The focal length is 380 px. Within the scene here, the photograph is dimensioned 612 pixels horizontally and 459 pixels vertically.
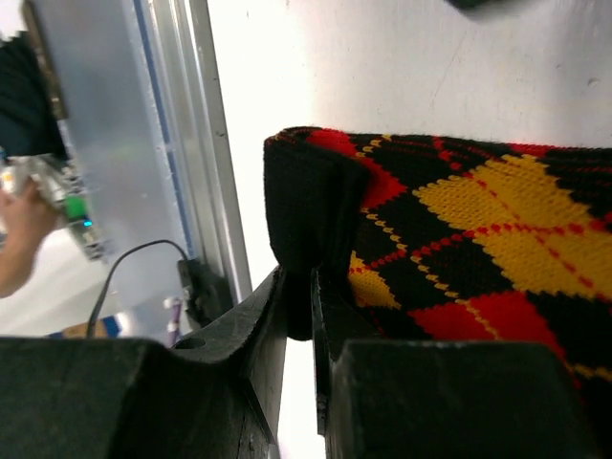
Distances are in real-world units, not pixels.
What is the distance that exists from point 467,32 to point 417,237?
53mm

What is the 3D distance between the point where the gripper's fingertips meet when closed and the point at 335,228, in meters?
0.032

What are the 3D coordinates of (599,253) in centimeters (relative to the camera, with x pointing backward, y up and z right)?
(-7.4, -0.5, 5.6)

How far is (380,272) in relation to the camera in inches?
4.61

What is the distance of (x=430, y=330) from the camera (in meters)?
0.107

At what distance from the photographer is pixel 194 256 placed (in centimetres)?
28.6

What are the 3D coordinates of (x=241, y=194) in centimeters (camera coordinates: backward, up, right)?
(-20.5, 1.8, -3.9)

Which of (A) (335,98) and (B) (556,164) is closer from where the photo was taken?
(B) (556,164)

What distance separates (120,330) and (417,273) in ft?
2.295

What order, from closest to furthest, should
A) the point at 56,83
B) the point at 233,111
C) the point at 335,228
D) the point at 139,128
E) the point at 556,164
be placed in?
1. the point at 556,164
2. the point at 335,228
3. the point at 233,111
4. the point at 139,128
5. the point at 56,83

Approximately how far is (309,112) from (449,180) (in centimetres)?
7.0

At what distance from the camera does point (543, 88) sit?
8.2 centimetres

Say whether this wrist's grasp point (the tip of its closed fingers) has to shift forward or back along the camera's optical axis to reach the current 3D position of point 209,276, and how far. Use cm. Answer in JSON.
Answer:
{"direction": "forward", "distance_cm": 11.0}

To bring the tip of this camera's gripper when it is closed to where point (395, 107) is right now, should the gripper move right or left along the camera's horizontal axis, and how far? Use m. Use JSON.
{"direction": "right", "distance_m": 0.030}

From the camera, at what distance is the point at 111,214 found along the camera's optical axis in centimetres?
50.0

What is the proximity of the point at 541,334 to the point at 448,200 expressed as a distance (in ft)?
0.123

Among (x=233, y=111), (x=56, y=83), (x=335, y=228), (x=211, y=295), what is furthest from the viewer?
(x=56, y=83)

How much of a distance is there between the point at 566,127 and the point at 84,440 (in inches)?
3.84

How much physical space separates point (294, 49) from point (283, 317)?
0.322 ft

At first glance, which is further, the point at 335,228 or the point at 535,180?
the point at 335,228

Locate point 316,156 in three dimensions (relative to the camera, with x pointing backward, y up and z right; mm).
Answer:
(-117, 22, 1)

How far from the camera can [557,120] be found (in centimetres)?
8.2

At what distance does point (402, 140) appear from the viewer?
4.17 inches

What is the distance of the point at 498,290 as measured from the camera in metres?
0.090

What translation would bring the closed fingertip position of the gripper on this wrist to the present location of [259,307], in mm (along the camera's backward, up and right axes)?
(49, -3, -9)

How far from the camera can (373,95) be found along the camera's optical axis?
11.8 centimetres
